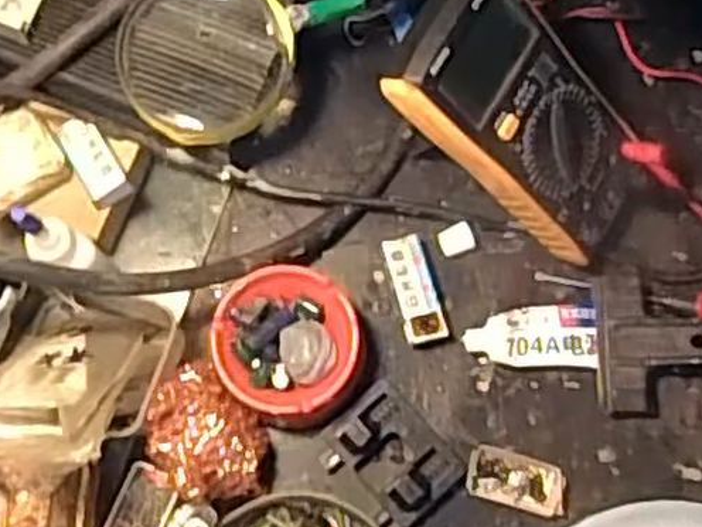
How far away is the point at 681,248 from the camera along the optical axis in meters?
0.571

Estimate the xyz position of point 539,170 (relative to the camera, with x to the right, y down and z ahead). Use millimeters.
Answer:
(101, -50, 517)

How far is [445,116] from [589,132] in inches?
3.96

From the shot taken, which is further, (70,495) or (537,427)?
(537,427)

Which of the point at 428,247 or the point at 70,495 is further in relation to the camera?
the point at 428,247

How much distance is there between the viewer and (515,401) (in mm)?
550

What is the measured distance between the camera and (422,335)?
0.545 meters

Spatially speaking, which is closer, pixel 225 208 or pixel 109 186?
pixel 109 186

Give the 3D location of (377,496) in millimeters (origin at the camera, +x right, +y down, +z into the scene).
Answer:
(14, 127, 529)

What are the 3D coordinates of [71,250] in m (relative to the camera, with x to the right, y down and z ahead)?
(-0.144, -0.007, 0.490)

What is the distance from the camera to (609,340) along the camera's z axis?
541mm

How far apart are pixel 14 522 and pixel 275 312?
0.558 feet

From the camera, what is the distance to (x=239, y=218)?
571 millimetres

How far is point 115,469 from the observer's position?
0.518 m

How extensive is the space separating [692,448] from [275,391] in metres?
0.235

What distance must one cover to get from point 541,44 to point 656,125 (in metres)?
0.126

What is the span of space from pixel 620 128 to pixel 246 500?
0.945ft

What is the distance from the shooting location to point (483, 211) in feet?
1.885

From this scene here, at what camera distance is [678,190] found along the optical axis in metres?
0.549

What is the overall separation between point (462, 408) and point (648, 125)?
20.8cm

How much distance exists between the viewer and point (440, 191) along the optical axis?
1.916 ft
